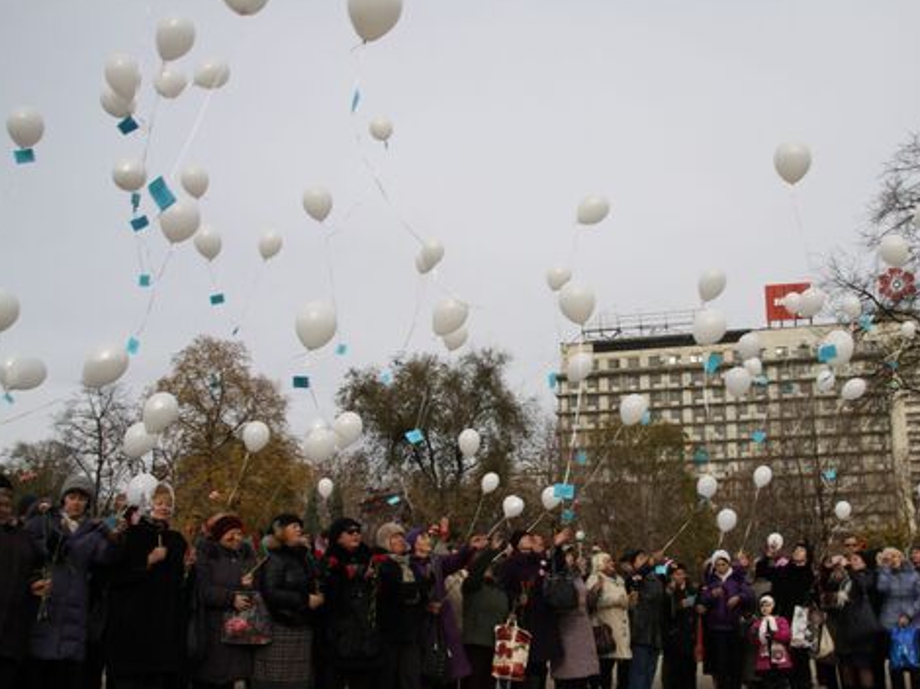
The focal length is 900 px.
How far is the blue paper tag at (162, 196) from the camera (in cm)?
782.8
